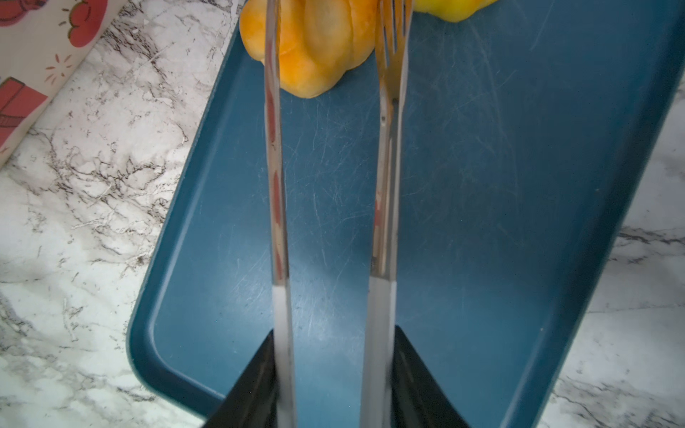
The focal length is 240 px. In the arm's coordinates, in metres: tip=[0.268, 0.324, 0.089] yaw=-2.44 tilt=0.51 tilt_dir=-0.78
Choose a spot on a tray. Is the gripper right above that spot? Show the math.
Tray: at (543, 83)
Spot straight below the gripper: (340, 291)
Error right in the picture ≈ 0.135 m
Error up in the picture ≈ 0.130 m
Picture right, in the arm's axes = (cos(yaw), sin(yaw)) = (cos(-2.44), sin(-2.44)) = (-0.764, -0.645)
Picture up, in the arm's axes = (-sin(yaw), cos(yaw)) = (0.645, -0.764)
Move = error right · picture right + error up · picture up = 0.135 · (-0.764, -0.645) + 0.130 · (0.645, -0.764) = (-0.019, -0.186) m
New position = tip + move = (0.268, 0.324) + (-0.019, -0.186) = (0.249, 0.138) m
Distance to move = √((-0.019)² + (-0.186)²) = 0.187 m
Lined up (within 0.02 m)? 0.187 ≥ 0.02, so no
